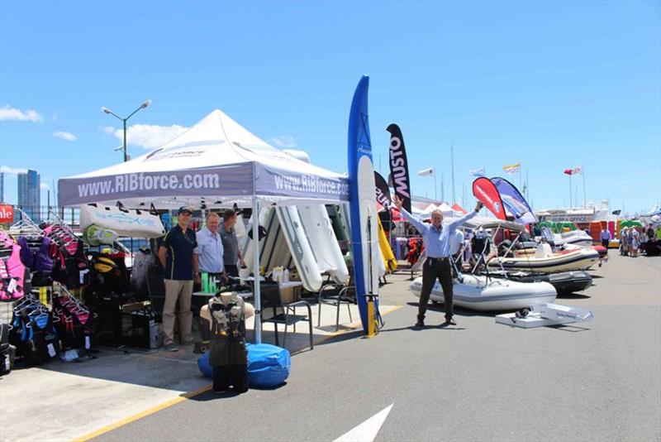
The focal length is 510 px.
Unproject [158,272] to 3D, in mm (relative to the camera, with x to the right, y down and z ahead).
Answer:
(-2538, 761, 7559)

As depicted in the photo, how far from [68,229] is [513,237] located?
2563 centimetres

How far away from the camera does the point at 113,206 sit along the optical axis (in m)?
8.93

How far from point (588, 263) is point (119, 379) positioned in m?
14.5

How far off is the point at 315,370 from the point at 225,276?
2657 mm

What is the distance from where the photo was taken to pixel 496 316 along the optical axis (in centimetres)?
937

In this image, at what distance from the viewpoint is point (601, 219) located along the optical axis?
165ft

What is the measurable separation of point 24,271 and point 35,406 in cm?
194

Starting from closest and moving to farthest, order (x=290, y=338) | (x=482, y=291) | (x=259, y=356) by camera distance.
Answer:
(x=259, y=356) → (x=290, y=338) → (x=482, y=291)

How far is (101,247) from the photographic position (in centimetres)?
806

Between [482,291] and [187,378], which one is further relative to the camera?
[482,291]

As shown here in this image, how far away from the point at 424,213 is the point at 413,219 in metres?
15.2

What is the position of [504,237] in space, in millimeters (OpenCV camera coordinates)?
(8008, 742, 23625)

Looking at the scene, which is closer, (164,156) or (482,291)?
(164,156)

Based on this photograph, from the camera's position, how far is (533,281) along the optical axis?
38.7 feet

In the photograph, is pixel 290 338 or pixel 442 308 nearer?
pixel 290 338

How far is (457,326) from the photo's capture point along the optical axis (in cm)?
886

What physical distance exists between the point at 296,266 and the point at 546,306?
4.99 m

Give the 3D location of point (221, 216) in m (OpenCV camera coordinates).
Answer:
(-2.94, -0.12, 13.77)

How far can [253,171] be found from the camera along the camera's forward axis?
5910 mm

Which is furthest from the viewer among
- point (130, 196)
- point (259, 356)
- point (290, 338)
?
point (290, 338)

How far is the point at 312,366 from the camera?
6.27m

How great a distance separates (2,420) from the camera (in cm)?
456
